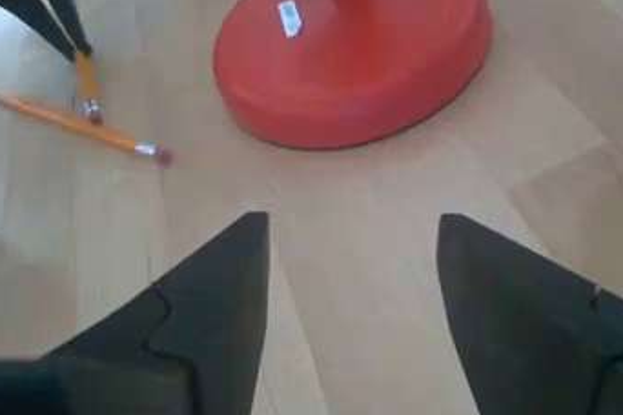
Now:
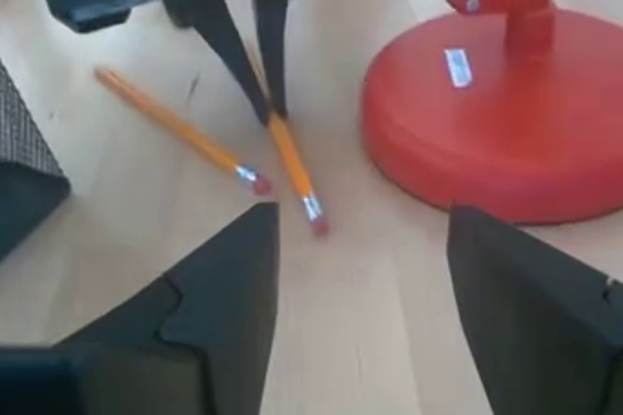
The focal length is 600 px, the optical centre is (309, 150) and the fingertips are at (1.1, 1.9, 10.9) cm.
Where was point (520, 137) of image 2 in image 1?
[352, 64]
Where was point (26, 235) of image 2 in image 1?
out of view
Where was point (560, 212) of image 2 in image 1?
[397, 122]
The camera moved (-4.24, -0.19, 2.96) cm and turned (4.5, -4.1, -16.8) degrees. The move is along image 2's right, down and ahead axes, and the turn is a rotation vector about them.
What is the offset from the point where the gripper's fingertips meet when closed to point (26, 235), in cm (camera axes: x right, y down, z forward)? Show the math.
Match in image 1: out of view, so can't triangulate
Depth ~ 27.6 cm
Right of the camera = (x - centre x) * depth / focal length = (26 - 309) * 27.6 / 600 = -13.0 cm
Down from the camera = (y - centre y) * depth / focal length = (235 - 150) * 27.6 / 600 = 3.9 cm
Offset = (right, down, depth) - fingertips = (-13.0, 3.9, 27.6) - (1.1, 1.9, 10.9) = (-14.1, 2.0, 16.7) cm
Between the fingers? no
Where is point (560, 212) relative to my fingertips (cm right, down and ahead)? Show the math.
Match in image 1: (397, 122)
Lens distortion: small
With the camera's turn undone = (397, 122) rotated by (-4.5, 4.1, 16.8) degrees = (438, 202)
Shift in x = 438 - 560 = -122 px
Pixels from centre = 438 - 309 = 129 px
Depth = (focal length * move right - pixels from centre * move ahead) / shift = (600 * (-4.24) - 129 * 2.96) / (-122) = (-2544 - 381.84) / (-122) = -2925.84 / (-122) = 24.0 cm
Right of the camera = (x - centre x) * depth / focal length = (560 - 309) * 24.0 / 600 = 10.0 cm
Down from the camera = (y - centre y) * depth / focal length = (212 - 150) * 24.0 / 600 = 2.5 cm
Offset = (right, down, depth) - fingertips = (10.0, 2.5, 24.0) - (1.1, 1.9, 10.9) = (8.9, 0.6, 13.1) cm
Between the fingers? no
